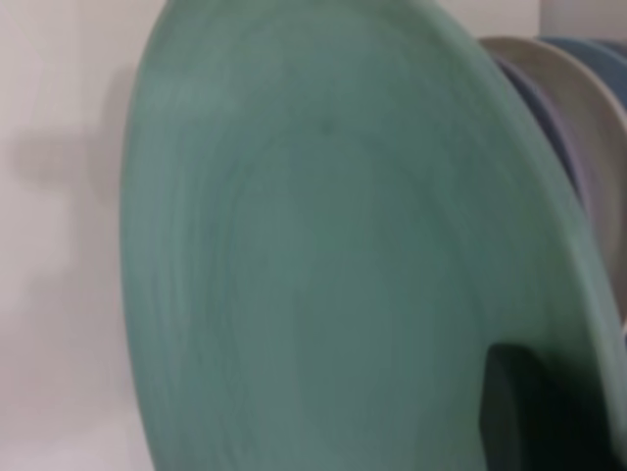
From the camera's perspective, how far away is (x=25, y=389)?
35.7cm

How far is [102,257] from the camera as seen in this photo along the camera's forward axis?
36.4 cm

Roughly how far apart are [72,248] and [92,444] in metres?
0.126

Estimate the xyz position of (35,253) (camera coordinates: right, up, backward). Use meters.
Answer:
(-0.157, -0.008, -0.348)

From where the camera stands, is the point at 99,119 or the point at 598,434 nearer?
the point at 598,434

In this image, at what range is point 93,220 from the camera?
0.358 meters

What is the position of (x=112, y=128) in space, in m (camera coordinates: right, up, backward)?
(-0.116, 0.066, -0.355)

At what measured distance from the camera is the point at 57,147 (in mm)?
344

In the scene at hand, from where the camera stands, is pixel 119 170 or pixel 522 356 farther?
pixel 119 170

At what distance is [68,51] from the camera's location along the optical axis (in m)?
0.338

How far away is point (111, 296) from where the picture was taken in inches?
14.57

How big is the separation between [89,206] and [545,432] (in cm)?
31.6

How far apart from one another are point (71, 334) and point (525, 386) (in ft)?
1.040

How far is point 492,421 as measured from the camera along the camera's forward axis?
117 millimetres

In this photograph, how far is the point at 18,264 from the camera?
34.4cm

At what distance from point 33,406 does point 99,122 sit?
0.572 feet

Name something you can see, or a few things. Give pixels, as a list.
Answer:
- green plate [324,254]
